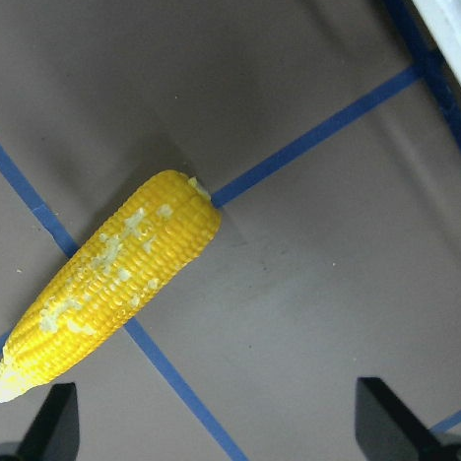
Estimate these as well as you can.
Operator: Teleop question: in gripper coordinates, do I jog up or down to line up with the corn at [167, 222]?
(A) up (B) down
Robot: A
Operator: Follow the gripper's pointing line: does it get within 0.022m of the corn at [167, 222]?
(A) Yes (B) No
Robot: B
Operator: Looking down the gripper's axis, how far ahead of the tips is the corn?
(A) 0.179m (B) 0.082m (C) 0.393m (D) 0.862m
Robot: B
